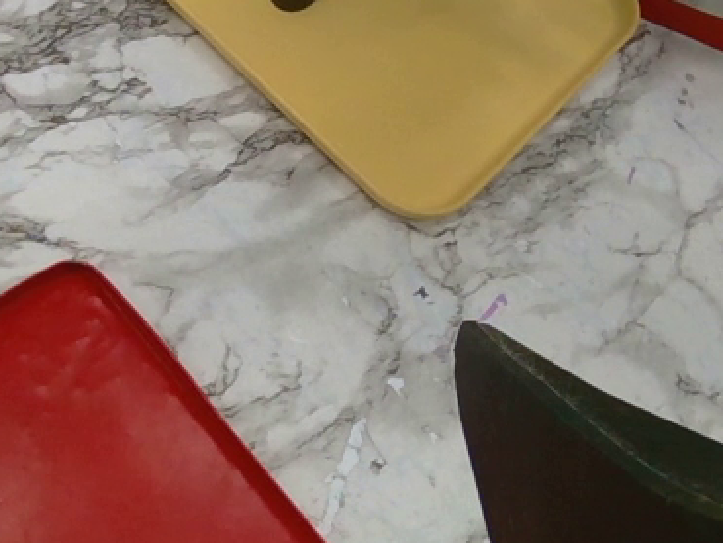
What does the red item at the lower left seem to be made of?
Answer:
Plastic, by the look of it
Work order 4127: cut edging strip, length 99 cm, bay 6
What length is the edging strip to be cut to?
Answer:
99 cm
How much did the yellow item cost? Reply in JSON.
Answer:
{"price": null, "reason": "The photo can't show what it cost"}
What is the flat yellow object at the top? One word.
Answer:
Tray
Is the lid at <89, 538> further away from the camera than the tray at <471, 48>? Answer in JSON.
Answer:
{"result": false}
